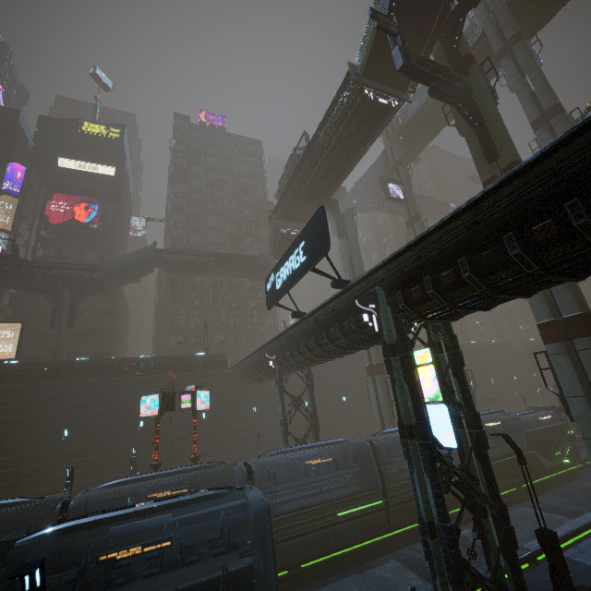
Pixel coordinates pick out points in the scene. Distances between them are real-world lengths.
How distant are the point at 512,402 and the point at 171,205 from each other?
219 feet

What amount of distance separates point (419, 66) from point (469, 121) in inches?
177

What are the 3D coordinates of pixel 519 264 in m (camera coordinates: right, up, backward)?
(5.63, 0.78, -7.43)

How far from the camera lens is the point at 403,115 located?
1658 inches

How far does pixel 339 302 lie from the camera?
14.4 m

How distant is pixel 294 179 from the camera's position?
1245 inches

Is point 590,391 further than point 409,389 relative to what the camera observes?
Yes

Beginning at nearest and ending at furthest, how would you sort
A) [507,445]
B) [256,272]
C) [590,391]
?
1. [590,391]
2. [507,445]
3. [256,272]

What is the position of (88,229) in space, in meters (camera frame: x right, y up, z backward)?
(-29.86, 9.51, -42.56)

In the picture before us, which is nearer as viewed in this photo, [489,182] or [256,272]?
[489,182]

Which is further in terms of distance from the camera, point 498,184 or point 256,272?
point 256,272

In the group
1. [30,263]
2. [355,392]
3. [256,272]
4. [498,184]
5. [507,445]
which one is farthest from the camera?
[256,272]

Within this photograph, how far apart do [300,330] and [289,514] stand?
33.3ft

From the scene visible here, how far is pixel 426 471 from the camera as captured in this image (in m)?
9.98

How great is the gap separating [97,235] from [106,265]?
15.2m

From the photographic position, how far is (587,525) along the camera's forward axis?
16.5 meters

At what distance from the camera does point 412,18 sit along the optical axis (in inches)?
797

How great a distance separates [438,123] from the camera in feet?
133

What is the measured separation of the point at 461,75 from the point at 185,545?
2820 centimetres

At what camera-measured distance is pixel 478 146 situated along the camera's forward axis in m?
18.7

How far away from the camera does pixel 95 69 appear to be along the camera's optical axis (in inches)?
2104

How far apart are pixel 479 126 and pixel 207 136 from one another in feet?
181

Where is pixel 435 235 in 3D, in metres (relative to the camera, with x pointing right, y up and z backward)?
(4.21, 1.82, -8.90)
